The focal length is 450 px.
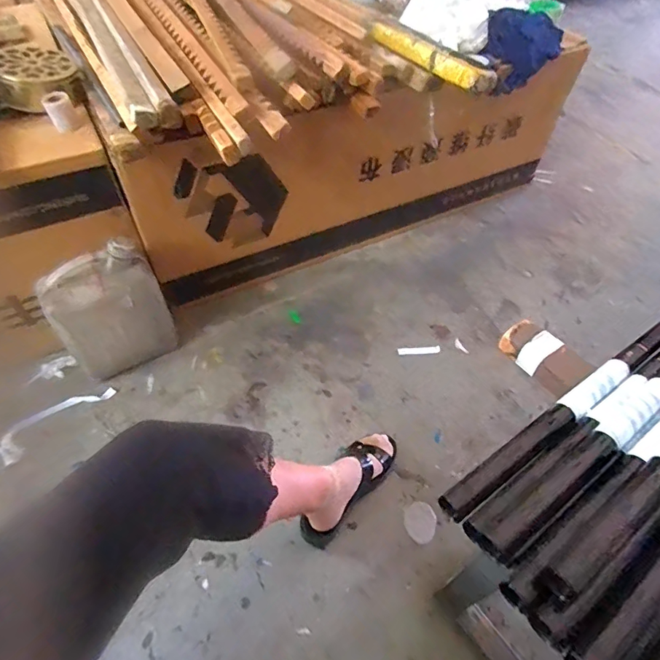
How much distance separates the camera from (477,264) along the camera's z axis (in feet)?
4.075

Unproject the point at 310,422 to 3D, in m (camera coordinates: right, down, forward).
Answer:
(-0.040, 0.190, 0.922)

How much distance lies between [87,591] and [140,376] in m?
0.627

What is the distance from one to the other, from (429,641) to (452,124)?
1052mm

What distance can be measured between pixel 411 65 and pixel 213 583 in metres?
1.020

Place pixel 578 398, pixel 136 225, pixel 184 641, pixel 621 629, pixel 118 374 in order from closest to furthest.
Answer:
1. pixel 621 629
2. pixel 578 398
3. pixel 184 641
4. pixel 136 225
5. pixel 118 374

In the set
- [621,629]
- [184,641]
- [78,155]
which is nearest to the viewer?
[621,629]

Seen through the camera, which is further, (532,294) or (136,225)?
(532,294)

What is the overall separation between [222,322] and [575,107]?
1.579m

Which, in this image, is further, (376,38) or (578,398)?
(376,38)

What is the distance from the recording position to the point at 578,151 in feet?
5.032

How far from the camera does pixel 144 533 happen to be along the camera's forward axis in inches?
16.84

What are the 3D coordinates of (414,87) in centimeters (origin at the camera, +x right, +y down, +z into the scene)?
(17.5, -49.9, 92.2)

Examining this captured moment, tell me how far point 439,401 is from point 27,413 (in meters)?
0.851

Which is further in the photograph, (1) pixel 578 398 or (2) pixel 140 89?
(2) pixel 140 89

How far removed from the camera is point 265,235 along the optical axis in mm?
1048

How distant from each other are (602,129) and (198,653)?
194.0cm

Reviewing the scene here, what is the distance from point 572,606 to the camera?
0.250 m

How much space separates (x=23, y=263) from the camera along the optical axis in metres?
0.837

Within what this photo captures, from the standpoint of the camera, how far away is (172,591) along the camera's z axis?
72.0 cm

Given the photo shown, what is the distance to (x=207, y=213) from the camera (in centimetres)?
93.6

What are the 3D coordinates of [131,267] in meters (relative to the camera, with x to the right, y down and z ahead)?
(-0.377, -0.118, 0.850)

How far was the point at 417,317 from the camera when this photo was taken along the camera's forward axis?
3.598 feet
